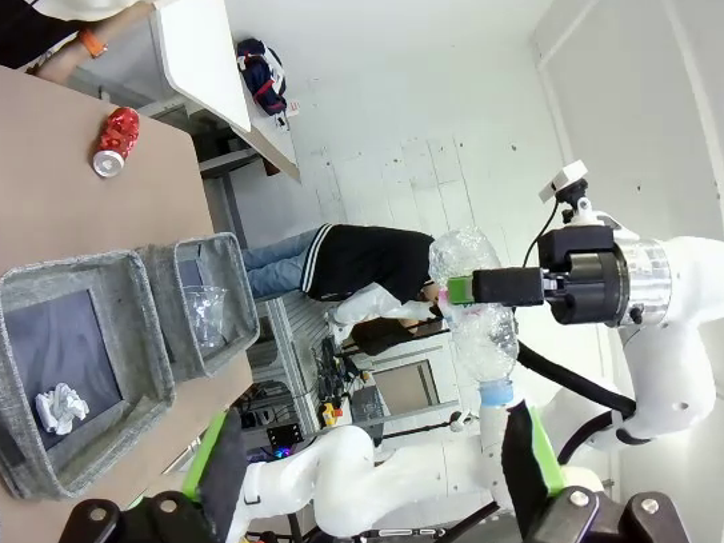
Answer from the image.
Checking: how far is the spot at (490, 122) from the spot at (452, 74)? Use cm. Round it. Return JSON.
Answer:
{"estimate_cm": 44}
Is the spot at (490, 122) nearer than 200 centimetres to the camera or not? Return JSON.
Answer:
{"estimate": false}
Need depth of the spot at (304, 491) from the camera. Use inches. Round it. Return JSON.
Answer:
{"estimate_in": 34}
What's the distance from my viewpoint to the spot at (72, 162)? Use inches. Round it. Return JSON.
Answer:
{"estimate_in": 24}
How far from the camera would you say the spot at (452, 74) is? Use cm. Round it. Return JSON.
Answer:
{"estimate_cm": 328}
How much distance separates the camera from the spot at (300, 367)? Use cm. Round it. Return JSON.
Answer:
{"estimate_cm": 205}
